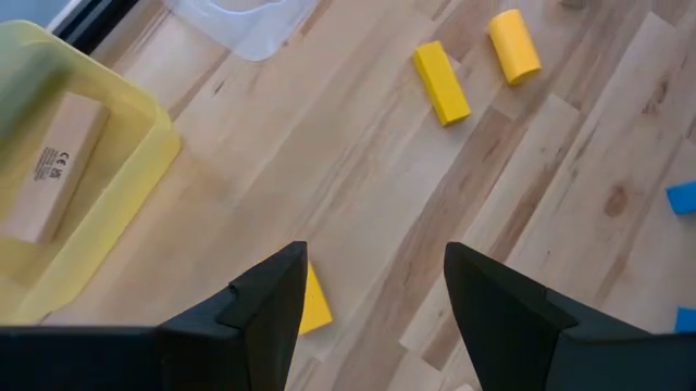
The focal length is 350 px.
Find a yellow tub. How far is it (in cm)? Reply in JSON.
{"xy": [138, 161], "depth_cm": 24.4}
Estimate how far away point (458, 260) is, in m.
0.095
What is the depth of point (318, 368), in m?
0.287
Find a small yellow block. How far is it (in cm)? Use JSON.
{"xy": [431, 60], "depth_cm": 31.8}
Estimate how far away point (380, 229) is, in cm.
30.8
